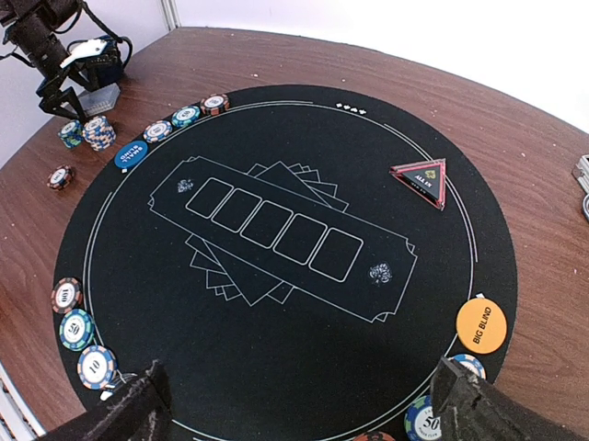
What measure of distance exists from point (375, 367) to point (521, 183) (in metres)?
0.279

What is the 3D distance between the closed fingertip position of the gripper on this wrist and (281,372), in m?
0.136

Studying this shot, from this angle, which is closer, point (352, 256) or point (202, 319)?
point (202, 319)

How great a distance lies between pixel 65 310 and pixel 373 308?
0.286m

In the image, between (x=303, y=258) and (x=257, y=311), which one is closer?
(x=257, y=311)

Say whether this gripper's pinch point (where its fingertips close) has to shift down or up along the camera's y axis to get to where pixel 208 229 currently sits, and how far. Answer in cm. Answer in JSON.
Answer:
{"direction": "up", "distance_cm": 4.3}

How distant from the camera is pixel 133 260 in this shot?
0.896ft

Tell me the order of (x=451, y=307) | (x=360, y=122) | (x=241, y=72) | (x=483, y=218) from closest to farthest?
(x=451, y=307)
(x=483, y=218)
(x=360, y=122)
(x=241, y=72)

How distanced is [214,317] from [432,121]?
0.348 m

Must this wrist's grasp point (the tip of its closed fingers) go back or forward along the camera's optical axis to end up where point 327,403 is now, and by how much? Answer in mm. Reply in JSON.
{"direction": "forward", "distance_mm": 106}

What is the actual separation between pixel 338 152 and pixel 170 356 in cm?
26.5

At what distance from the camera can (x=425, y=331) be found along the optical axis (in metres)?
0.224

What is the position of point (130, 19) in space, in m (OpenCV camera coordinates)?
(-0.409, -0.480, 0.575)

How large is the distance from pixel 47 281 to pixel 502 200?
1.681 feet

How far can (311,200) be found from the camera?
0.304 m

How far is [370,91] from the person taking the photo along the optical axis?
0.418m

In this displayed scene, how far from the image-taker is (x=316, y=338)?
22.8cm

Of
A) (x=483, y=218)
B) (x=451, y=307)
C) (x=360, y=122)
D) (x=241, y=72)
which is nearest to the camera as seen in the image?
(x=451, y=307)

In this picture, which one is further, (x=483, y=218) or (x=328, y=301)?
(x=483, y=218)

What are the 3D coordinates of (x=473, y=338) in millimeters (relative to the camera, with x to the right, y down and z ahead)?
(140, 97, 212)

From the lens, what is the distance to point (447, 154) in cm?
33.4

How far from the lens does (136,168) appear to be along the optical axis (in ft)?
1.134

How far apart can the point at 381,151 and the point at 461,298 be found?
183mm

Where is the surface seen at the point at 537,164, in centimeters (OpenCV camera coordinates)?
(31.8, -7.0, 32.7)

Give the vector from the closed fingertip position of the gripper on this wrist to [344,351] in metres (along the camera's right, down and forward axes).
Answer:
(0.033, 0.047, 0.128)

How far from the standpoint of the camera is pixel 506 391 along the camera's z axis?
187mm

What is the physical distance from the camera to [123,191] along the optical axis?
0.326 meters
